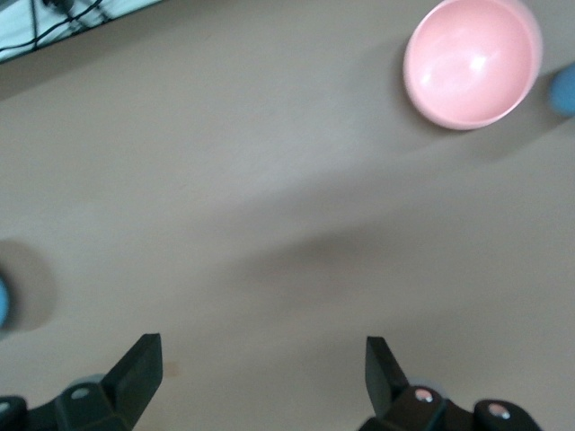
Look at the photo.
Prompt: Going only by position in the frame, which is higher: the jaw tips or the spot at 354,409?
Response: The jaw tips.

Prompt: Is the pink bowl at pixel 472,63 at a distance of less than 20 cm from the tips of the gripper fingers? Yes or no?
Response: No.

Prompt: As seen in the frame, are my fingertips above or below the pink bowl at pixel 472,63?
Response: Below.

